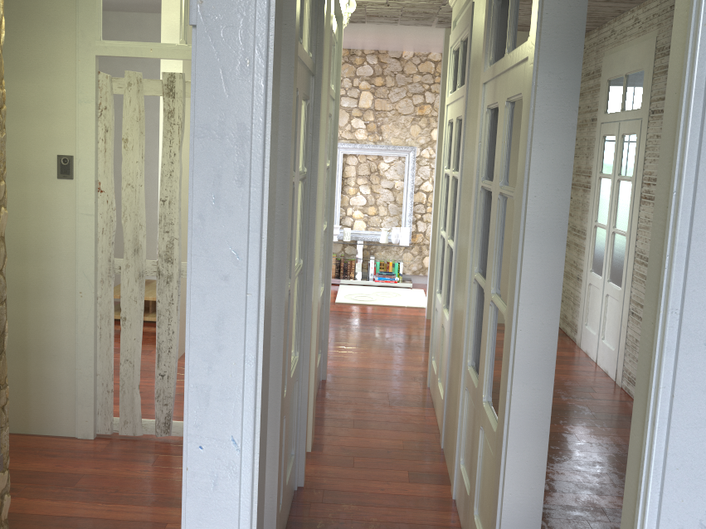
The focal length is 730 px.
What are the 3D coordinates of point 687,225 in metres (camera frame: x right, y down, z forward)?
(0.55, -0.06, 1.20)

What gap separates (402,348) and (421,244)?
3.31m

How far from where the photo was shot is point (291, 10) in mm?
2310

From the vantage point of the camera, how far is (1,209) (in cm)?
288

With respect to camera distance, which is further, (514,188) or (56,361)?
(56,361)

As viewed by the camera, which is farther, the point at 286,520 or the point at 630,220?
the point at 630,220

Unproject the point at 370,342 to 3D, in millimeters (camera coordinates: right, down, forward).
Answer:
(158, 711, 6707)

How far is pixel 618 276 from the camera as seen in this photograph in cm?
598

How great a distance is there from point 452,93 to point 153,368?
3.03m

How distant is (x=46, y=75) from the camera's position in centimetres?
398

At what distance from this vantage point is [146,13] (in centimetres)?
736

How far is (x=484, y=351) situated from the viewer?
3.10 m

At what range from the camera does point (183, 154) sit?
224 inches

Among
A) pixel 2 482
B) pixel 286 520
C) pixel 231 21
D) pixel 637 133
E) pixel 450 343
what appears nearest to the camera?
pixel 231 21

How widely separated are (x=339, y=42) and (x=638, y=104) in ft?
7.86

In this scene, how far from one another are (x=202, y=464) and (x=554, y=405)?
4.41m

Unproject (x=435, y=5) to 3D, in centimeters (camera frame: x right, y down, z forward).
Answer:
(70, -221, 621)

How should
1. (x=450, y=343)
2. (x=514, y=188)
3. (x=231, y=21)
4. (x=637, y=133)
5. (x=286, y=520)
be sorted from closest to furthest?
(x=231, y=21), (x=514, y=188), (x=286, y=520), (x=450, y=343), (x=637, y=133)

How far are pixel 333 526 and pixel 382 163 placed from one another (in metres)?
6.60

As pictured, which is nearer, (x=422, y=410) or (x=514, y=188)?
(x=514, y=188)

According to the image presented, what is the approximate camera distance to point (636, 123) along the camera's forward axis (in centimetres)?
569

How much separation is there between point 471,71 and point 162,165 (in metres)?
1.78

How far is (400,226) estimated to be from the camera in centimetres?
966
